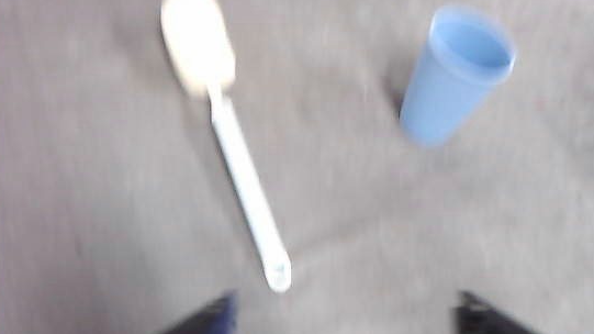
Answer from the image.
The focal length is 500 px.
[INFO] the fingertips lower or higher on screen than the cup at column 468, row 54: lower
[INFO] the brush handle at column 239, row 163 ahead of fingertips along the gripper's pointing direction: 29 cm
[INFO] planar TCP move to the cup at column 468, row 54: right: 12 cm, then up: 4 cm
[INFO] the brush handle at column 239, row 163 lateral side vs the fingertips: left
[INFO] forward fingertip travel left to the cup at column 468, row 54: 39 cm
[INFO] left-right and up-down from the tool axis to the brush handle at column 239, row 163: left: 9 cm, then down: 4 cm
